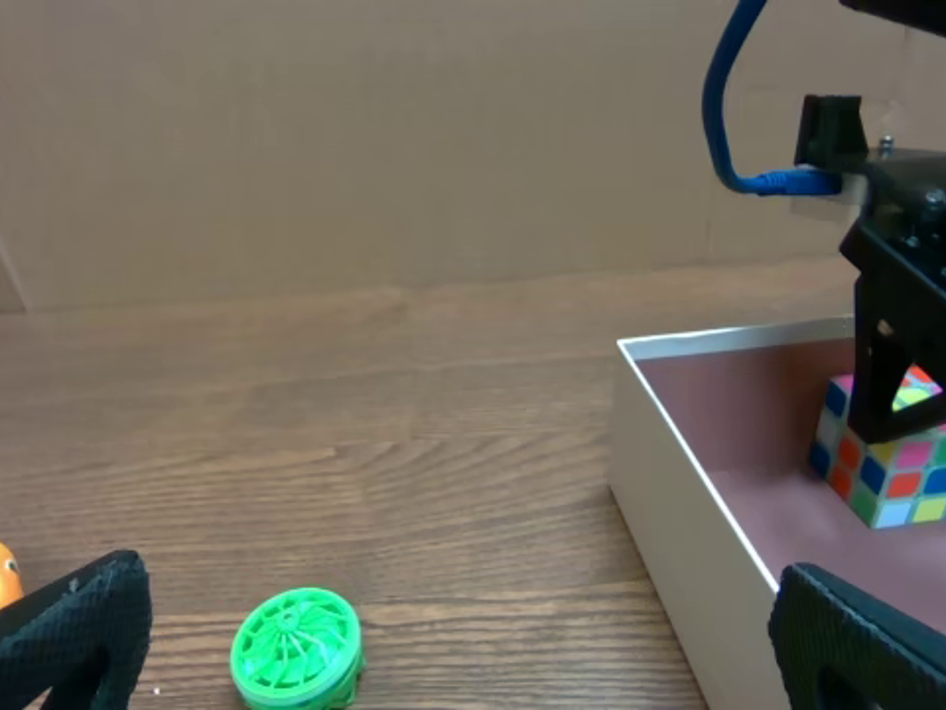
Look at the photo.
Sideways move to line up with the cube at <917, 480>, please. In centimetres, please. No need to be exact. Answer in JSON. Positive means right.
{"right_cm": 21}
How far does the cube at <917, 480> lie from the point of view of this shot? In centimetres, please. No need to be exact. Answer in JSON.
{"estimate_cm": 30}
